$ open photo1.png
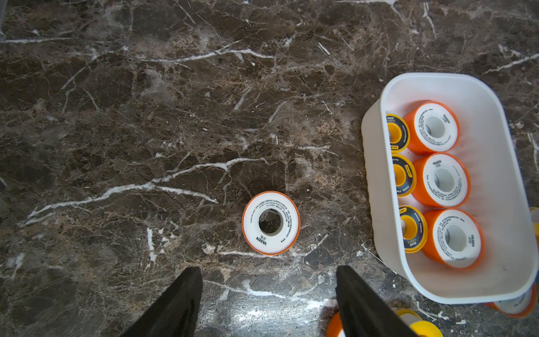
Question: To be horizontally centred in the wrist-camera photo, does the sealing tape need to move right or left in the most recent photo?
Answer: Left

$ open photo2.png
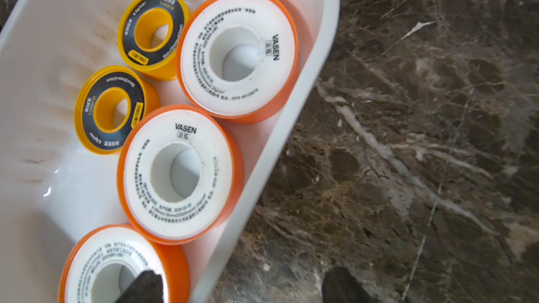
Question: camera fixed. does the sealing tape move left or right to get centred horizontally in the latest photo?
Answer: Right

